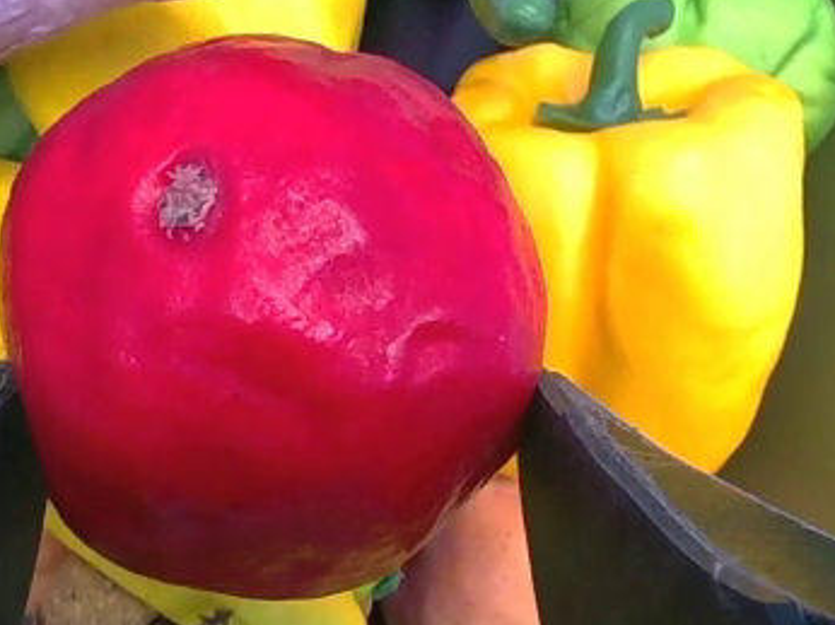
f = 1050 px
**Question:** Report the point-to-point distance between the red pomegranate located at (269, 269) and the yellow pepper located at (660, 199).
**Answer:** Around 8.1 centimeters.

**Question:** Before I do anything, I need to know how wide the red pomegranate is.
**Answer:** Around 6.4 centimeters.

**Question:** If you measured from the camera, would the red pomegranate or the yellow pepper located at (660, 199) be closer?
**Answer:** The red pomegranate.

